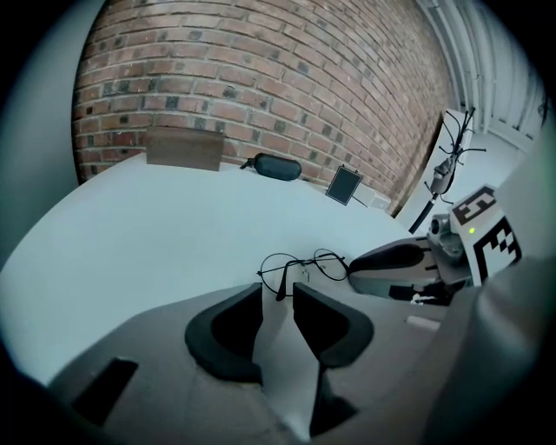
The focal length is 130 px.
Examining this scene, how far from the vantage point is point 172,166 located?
0.885 ft

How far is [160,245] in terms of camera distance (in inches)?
4.52

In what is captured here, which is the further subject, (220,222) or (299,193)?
(299,193)

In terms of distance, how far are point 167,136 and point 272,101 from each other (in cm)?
33.1

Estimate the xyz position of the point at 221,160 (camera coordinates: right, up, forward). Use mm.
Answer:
(-193, 206, 412)

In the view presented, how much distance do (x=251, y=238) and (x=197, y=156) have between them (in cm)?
26.9

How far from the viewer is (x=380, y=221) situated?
469 millimetres

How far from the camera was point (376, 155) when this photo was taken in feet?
1.955

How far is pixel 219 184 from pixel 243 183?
0.203 feet

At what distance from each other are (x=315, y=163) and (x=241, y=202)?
0.433 metres

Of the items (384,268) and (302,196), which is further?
(302,196)

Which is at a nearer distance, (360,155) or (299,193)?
(299,193)

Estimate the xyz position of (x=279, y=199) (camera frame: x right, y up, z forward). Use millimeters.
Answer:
(4, 47, 301)

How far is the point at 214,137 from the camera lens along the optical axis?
26.8cm

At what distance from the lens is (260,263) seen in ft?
0.483

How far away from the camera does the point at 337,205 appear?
0.412 m

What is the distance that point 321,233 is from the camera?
0.241m
